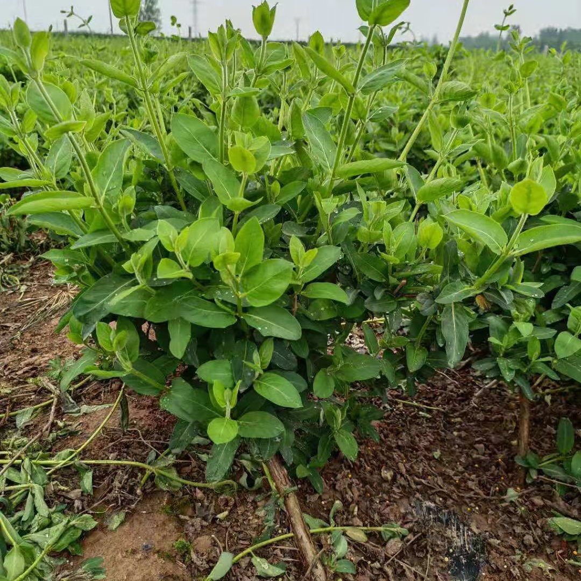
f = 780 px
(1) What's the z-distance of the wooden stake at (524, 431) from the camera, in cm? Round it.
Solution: 118 cm
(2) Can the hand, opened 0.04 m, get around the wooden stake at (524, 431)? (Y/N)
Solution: Y
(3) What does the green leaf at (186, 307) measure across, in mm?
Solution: 37 mm
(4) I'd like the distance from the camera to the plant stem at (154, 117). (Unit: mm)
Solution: 855 mm
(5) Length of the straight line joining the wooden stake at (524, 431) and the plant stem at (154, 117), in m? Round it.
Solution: 0.72 m
